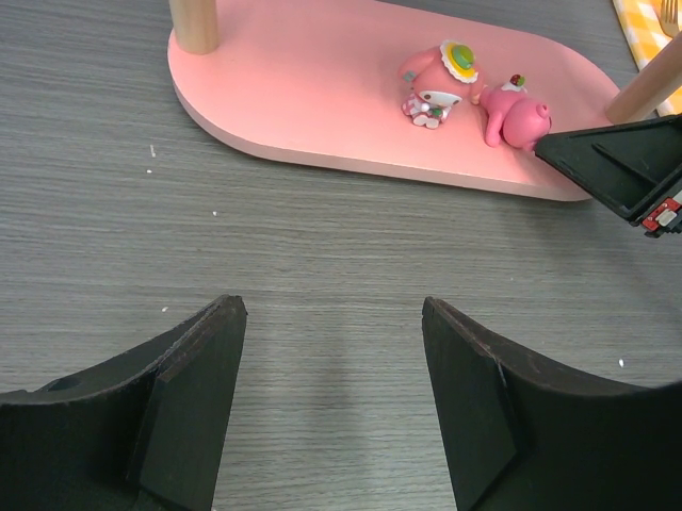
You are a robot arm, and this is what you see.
Question: depth of the pink toy at column 519, row 119
Answer in meters.
Answer: 0.304

Question: Sideways, where's the pink toy at column 519, row 119 compared to the fingertips? Answer in meters. Use signs: + is right.
Answer: +0.135

